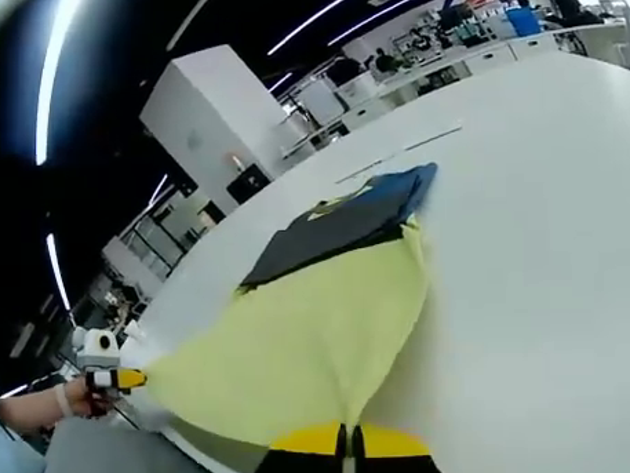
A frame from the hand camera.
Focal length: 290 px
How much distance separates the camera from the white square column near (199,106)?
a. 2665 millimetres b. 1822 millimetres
a
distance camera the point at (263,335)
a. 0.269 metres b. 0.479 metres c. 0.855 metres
a
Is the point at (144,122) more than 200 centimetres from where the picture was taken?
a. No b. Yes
b
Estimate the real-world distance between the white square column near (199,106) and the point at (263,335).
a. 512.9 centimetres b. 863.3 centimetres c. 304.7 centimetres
c
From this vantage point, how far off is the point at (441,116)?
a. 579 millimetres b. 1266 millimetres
a
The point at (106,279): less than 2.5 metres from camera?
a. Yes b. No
b
